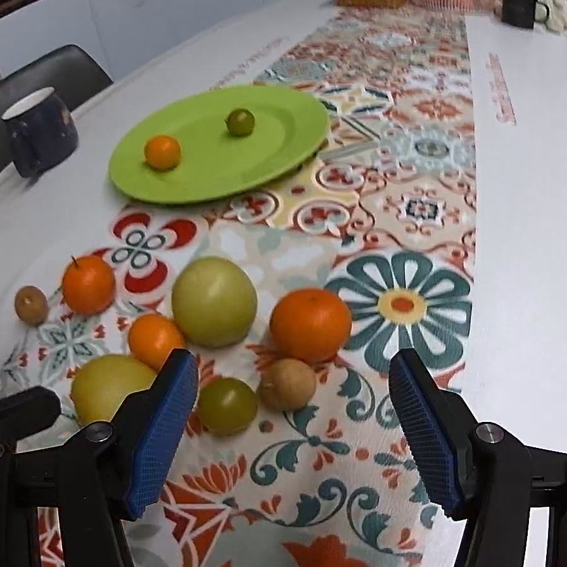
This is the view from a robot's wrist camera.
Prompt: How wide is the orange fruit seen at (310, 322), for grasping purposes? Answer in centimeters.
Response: Looks like 4.0 cm.

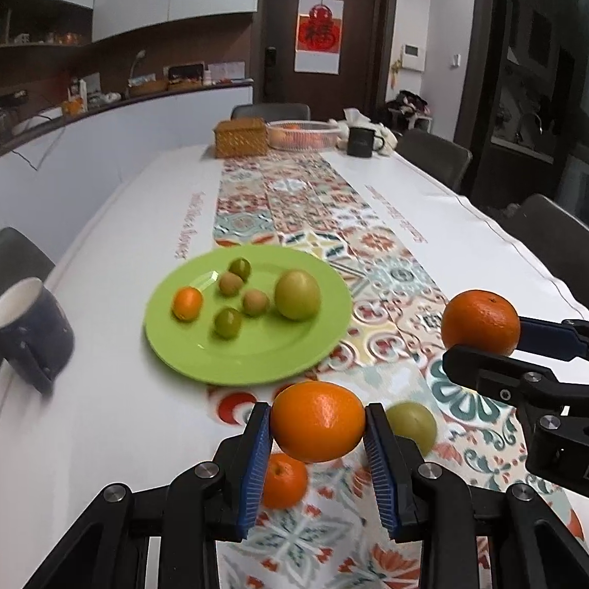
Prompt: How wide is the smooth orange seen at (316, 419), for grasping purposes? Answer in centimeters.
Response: Looks like 3.4 cm.

